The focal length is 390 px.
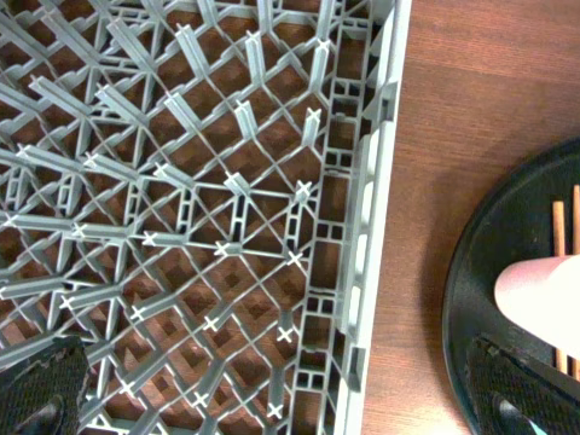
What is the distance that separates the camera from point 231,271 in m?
0.365

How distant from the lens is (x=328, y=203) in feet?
1.207

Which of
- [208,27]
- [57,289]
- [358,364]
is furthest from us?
[208,27]

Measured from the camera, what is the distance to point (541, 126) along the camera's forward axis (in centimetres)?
38.4

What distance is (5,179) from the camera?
1.186 feet

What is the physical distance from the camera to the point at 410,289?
37.2 centimetres

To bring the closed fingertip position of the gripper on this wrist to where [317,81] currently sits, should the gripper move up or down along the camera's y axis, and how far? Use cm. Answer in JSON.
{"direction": "up", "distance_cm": 15.4}

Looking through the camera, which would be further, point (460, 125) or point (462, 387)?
point (460, 125)

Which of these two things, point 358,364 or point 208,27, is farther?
point 208,27

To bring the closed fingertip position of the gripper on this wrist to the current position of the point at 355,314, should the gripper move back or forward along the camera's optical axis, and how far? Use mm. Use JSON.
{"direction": "forward", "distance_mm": 203}

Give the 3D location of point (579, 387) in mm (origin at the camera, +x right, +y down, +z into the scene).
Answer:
(49, 29, 68)

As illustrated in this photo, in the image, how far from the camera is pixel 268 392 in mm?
351

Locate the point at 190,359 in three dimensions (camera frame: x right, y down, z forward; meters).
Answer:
(-0.093, 0.132, 0.362)

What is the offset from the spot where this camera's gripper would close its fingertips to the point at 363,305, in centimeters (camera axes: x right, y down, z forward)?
(5.3, 2.6, 17.6)

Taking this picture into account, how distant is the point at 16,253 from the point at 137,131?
16.3cm

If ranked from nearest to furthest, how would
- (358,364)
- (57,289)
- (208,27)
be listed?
1. (358,364)
2. (57,289)
3. (208,27)

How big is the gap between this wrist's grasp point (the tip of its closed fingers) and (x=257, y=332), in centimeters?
27.6

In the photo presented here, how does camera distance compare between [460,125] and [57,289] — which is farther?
[460,125]

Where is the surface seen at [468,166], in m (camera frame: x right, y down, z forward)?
(0.171, -0.049, 0.381)

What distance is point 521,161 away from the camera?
1.251 feet

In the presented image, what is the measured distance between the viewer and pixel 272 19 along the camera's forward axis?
365mm

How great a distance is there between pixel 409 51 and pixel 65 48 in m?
0.336

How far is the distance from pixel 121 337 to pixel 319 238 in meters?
0.204

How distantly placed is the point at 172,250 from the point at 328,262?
5.73 inches

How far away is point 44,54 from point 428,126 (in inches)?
14.89

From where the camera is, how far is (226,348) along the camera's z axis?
360 mm

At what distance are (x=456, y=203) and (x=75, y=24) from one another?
1.323ft
